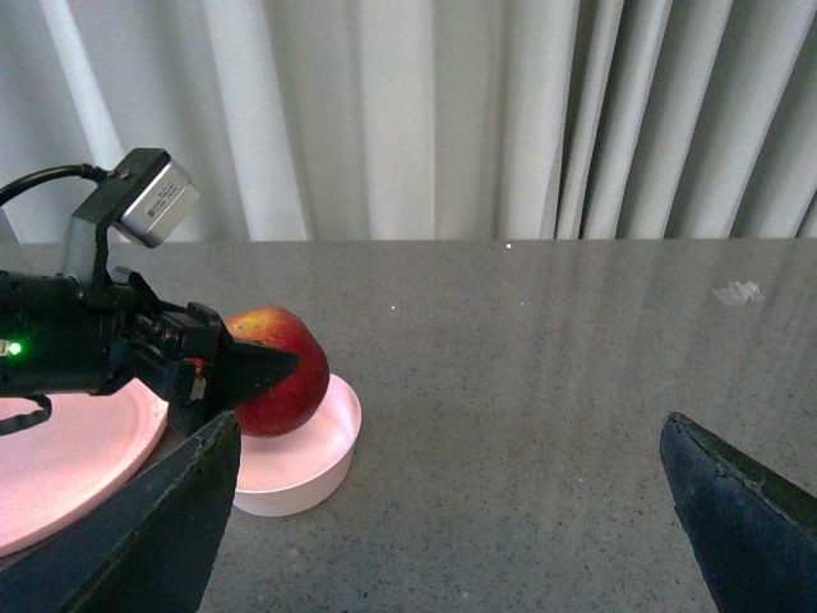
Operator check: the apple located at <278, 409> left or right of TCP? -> left
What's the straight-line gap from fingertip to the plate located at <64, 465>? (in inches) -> 15.7 inches
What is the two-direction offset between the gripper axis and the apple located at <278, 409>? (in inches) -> left by 3.7 inches, down by 6.0 inches
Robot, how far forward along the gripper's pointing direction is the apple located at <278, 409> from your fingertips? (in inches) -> 7.1 inches
